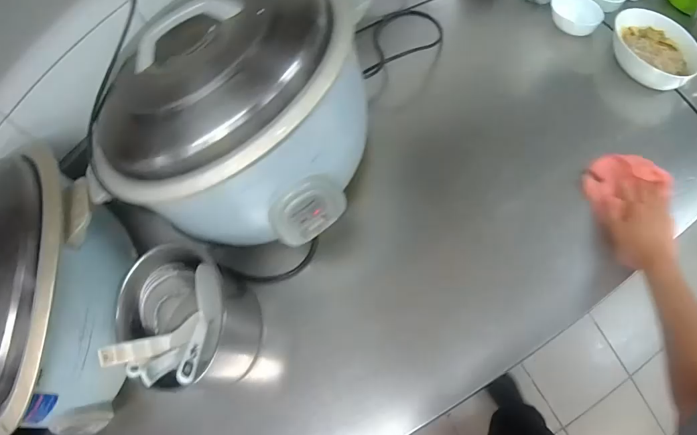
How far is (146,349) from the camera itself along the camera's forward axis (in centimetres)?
49.7

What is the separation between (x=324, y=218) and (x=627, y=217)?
0.425 meters

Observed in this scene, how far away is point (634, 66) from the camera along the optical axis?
0.585m

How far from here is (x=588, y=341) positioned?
3.982ft

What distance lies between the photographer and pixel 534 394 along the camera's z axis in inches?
44.60

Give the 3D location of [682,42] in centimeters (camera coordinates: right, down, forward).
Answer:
(62.2, -37.4, 55.6)

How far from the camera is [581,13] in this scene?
0.639 metres

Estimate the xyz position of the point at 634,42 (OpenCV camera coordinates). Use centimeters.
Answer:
(52.1, -35.8, 59.8)

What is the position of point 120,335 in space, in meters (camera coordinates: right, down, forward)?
(-0.343, 0.158, 0.518)

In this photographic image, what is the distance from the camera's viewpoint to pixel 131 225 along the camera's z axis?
653 mm

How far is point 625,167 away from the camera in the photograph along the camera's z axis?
0.530m

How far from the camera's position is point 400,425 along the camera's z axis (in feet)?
1.675

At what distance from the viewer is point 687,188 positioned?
1.970 feet
